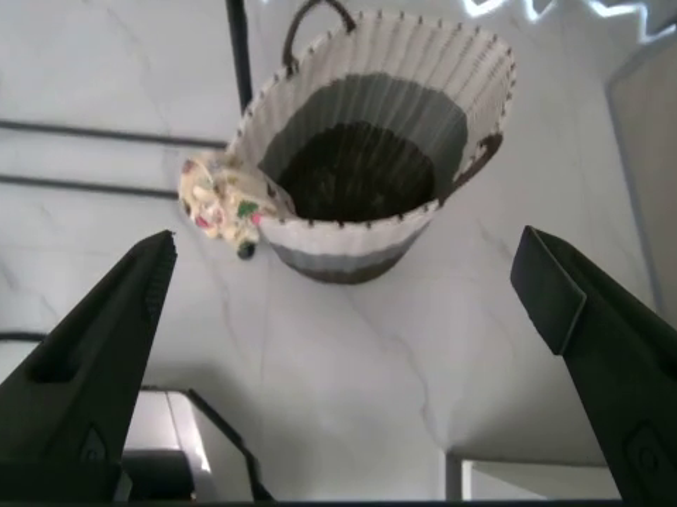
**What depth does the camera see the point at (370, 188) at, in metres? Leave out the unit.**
1.112

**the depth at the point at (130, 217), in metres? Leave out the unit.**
1.045

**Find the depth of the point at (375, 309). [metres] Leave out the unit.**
1.065

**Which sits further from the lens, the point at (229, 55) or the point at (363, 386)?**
point at (229, 55)

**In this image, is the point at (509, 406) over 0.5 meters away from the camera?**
Yes.

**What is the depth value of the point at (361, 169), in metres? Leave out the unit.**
1.112

